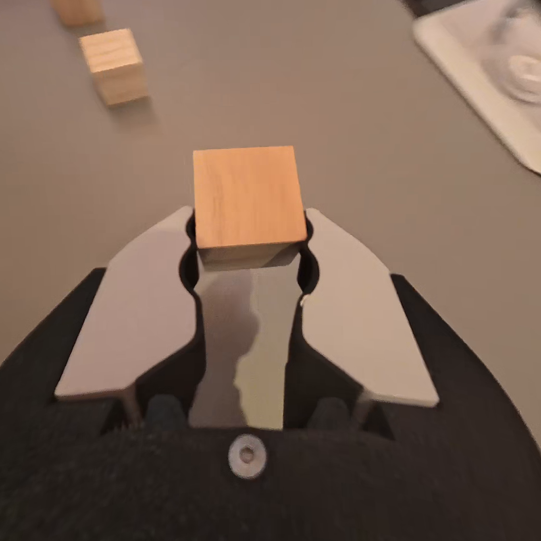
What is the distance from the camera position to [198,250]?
0.353 feet

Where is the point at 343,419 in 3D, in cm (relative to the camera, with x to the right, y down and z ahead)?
(1.3, 2.6, 6.2)

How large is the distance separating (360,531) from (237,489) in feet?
0.055

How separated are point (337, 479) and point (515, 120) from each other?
42.4 centimetres

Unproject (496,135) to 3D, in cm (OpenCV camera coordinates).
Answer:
(23.3, -14.4, 33.5)

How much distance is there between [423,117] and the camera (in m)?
0.325

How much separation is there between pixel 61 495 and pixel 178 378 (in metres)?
0.028

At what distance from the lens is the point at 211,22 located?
12.00 inches

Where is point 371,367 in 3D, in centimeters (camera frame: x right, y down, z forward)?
(2.1, 2.0, 7.1)

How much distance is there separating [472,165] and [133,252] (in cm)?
34.6

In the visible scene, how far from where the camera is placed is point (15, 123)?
24.8 centimetres

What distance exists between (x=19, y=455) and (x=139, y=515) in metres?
0.024

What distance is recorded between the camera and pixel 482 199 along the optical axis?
12.38 inches

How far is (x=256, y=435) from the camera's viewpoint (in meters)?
0.055

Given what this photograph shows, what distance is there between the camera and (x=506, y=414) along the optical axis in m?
0.066

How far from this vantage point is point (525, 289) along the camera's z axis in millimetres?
302

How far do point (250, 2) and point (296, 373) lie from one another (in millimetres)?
402

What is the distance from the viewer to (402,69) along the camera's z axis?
334 mm
